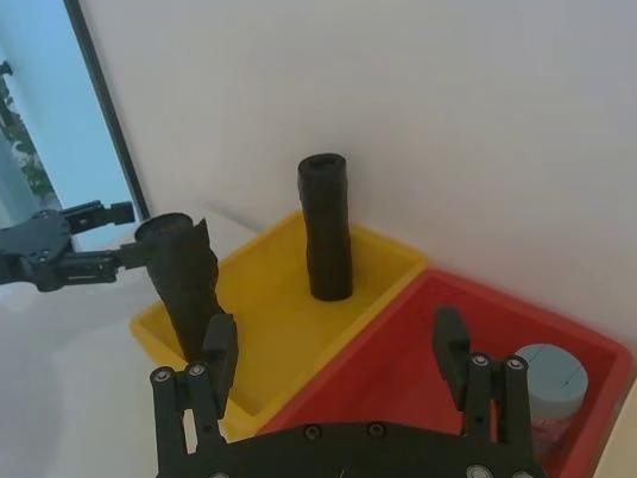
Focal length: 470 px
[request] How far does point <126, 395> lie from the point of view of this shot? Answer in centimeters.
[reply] 43.9 centimeters.
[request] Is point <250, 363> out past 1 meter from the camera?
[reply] No.
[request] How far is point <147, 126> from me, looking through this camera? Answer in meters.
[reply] 0.748 meters.
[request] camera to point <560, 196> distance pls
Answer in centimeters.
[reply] 34.6 centimeters.
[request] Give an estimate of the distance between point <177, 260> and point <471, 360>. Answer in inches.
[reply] 10.1 inches.
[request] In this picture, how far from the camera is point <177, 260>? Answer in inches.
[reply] 13.9 inches.
